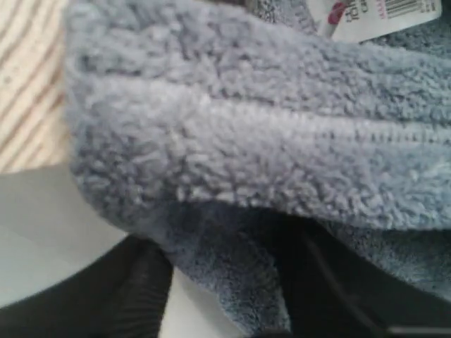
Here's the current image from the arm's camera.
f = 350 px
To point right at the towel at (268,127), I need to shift 7 millimetres right and 53 millimetres up.
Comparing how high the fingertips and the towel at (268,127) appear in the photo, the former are lower.
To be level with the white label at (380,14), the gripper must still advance 38 millimetres.
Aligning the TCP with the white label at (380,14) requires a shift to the right.
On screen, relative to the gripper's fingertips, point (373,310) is lower.
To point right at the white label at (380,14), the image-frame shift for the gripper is up.
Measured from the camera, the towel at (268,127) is 67 millimetres away.
